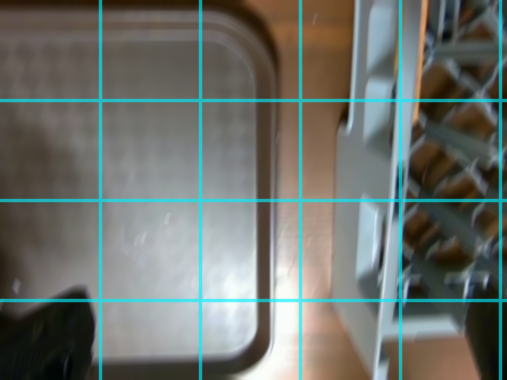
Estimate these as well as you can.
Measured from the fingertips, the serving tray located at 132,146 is 223 mm away.
